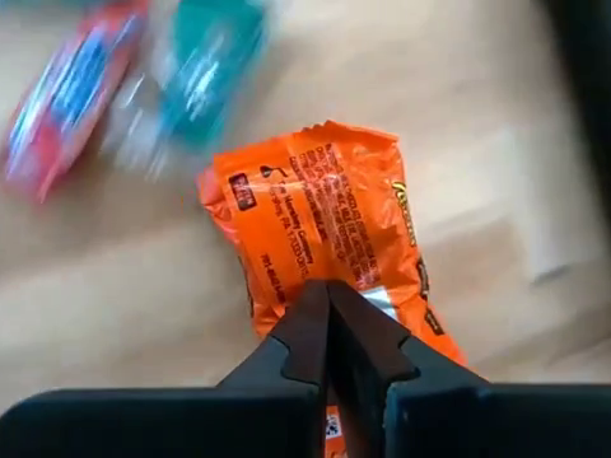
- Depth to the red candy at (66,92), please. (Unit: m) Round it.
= 0.10
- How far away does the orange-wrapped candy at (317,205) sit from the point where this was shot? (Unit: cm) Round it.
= 10
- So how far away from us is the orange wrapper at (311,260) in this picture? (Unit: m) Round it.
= 0.10
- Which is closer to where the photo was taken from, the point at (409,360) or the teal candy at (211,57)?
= point at (409,360)
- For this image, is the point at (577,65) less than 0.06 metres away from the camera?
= Nope.
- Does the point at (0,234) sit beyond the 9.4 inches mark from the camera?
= Nope.
